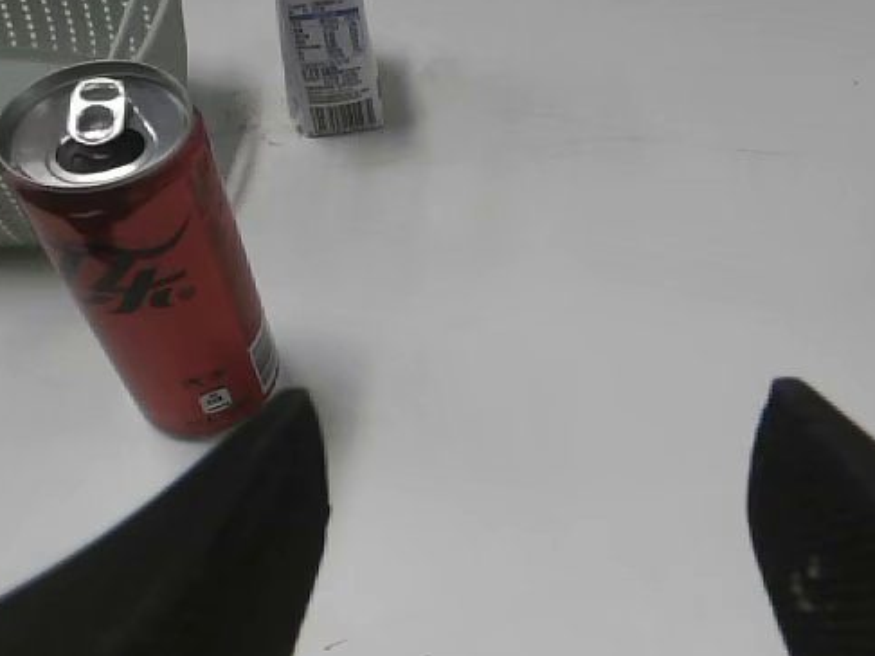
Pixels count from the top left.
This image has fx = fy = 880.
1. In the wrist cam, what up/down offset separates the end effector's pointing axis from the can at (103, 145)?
Up 3 mm
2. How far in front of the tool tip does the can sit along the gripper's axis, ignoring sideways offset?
146 mm
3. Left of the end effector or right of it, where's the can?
Left
